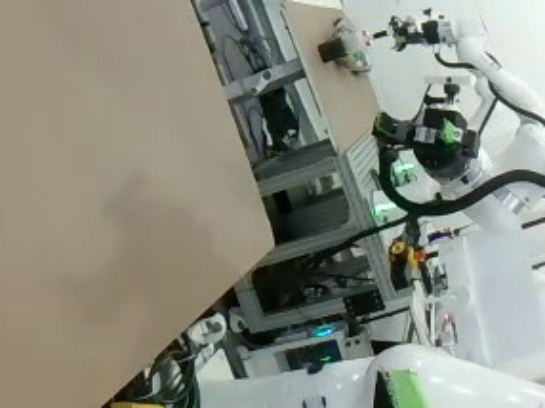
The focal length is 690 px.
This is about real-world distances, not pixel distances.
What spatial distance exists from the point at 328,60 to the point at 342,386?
203.1cm

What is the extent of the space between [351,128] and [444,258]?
712mm

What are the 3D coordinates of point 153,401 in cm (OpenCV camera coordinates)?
(-16.0, 27.3, 91.3)

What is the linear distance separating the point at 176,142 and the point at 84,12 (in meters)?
0.226

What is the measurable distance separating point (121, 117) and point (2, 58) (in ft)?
0.688

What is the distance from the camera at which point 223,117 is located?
113.3cm

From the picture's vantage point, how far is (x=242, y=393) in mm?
1008

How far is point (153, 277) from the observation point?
793 millimetres

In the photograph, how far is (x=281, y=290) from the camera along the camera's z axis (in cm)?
301.2

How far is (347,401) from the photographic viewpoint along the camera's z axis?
92.2 centimetres

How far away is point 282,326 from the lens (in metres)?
3.050

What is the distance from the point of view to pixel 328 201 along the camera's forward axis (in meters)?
3.010

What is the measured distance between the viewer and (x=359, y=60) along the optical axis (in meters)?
2.998

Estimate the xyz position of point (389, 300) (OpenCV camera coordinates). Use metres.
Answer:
(0.476, 0.382, 2.726)

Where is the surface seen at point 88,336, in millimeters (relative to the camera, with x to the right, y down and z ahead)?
(-178, 130, 647)

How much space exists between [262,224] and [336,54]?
74.14 inches

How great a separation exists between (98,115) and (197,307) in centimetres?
27.6

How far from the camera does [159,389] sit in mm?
966
